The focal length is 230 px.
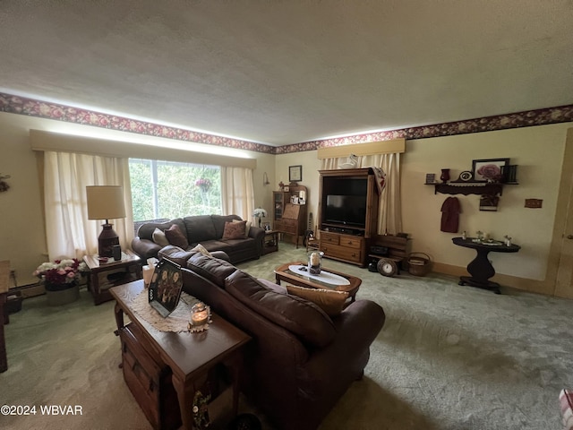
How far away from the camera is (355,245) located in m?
4.13

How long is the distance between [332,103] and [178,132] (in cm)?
290

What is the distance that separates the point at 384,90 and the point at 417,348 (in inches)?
101

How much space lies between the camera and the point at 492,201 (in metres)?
3.38

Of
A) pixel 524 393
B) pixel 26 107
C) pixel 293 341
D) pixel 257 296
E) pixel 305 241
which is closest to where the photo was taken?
pixel 293 341

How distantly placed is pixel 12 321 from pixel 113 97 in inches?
105

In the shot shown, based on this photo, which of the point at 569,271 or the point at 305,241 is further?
the point at 305,241

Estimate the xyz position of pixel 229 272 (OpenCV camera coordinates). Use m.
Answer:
(-0.39, 0.39, 1.54)

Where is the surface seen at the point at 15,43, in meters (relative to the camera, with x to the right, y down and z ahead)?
(-1.98, -1.25, 1.65)

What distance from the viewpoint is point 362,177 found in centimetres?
425

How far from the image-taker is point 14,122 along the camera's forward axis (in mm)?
2719

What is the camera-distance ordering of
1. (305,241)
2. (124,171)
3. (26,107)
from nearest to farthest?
(26,107)
(124,171)
(305,241)

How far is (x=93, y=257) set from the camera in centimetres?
306

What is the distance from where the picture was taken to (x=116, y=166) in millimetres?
3469

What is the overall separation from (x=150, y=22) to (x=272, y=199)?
4.67 meters

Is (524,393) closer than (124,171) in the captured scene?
Yes

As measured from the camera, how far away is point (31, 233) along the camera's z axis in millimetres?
2920

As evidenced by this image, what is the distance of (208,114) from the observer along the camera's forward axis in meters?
3.28

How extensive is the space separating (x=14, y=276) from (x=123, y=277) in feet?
4.07

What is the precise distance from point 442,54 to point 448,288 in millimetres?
2994

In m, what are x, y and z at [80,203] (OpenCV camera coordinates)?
(-2.93, -0.16, 3.20)

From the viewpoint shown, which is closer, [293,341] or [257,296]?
[293,341]

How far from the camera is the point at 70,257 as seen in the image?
3.12 m
